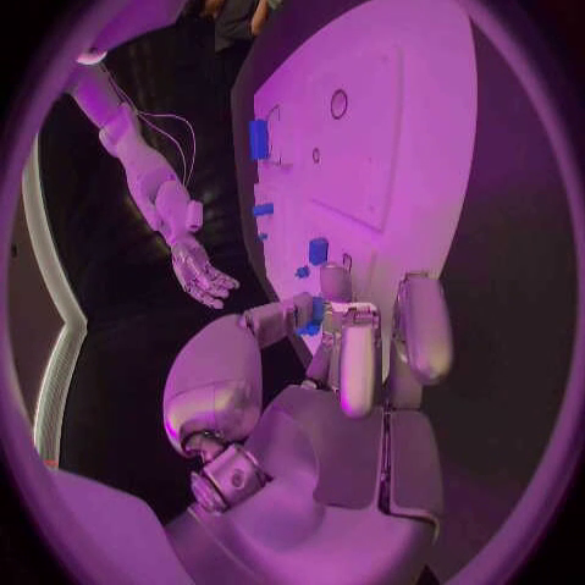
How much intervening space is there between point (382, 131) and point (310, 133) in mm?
93

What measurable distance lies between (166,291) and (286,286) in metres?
1.04

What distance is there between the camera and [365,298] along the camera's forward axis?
0.15m

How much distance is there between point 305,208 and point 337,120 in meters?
0.10

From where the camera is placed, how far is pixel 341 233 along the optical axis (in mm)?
158

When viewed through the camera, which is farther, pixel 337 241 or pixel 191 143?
pixel 191 143

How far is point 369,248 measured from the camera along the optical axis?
132 mm

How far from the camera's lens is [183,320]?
0.88m

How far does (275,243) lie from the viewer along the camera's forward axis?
332 mm

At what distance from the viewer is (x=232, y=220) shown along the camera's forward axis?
1.00 metres

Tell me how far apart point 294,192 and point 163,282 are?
1177 millimetres

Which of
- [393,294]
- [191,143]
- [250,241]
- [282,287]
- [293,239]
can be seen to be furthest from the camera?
[191,143]

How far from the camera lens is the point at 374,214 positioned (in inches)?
4.53

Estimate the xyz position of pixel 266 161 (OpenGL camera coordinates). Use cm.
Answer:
(-5.1, 20.5, -28.6)

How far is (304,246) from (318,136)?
11.8 cm

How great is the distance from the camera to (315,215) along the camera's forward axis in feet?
0.62

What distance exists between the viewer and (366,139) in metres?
0.10

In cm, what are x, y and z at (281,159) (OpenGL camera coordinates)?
(-1.6, 14.6, -20.0)

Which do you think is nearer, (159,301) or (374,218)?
(374,218)

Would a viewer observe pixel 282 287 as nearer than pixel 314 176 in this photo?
No

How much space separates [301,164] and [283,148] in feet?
0.11

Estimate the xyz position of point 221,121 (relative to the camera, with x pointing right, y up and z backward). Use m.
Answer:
(-0.406, 0.778, -0.702)

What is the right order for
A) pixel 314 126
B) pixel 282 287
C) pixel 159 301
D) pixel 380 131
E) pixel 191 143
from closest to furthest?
pixel 380 131
pixel 314 126
pixel 282 287
pixel 191 143
pixel 159 301
